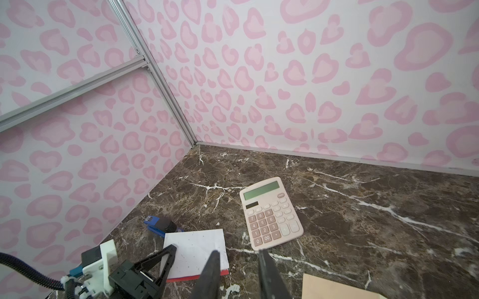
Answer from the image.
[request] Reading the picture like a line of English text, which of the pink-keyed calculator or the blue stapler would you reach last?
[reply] the pink-keyed calculator
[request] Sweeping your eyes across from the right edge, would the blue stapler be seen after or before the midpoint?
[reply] after
